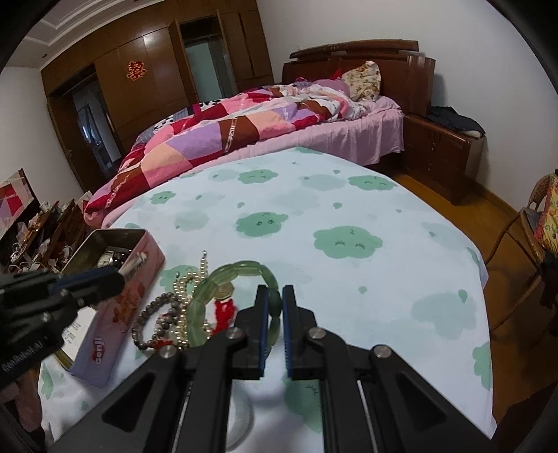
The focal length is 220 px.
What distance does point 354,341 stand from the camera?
5.49 inches

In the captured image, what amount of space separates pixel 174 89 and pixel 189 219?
3.229 meters

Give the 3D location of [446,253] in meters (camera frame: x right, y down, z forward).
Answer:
(0.176, 0.016, 0.162)

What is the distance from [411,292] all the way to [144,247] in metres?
0.281

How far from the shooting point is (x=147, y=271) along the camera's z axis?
0.728 feet

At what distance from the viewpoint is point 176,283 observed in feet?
0.717

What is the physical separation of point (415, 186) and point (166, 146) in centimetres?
152.5

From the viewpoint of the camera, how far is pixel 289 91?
1359 mm

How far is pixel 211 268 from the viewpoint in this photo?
0.747ft

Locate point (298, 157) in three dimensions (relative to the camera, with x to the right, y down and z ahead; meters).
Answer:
(0.046, -0.146, 0.367)

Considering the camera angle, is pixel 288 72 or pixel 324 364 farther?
pixel 288 72

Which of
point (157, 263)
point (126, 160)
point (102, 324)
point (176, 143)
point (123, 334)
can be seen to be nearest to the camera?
point (102, 324)

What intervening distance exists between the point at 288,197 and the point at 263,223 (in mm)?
56

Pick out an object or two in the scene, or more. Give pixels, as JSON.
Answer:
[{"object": "green jade bracelet", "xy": [223, 279]}, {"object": "brown bead bracelet", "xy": [150, 324]}, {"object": "bangle", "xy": [196, 311]}]

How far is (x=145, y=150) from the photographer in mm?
967

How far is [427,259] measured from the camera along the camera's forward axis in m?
0.166

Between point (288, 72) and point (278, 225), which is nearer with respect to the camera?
point (278, 225)

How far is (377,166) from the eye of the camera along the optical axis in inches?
49.74
